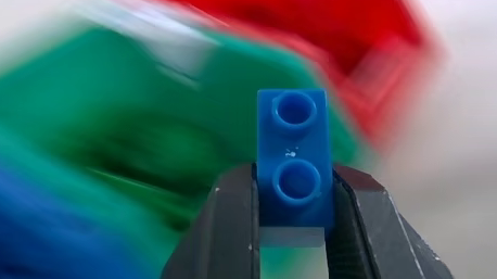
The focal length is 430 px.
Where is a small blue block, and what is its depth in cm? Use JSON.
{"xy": [292, 159], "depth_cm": 8.7}
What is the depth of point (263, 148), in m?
0.090
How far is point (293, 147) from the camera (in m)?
0.089
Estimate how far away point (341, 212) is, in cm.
7.9
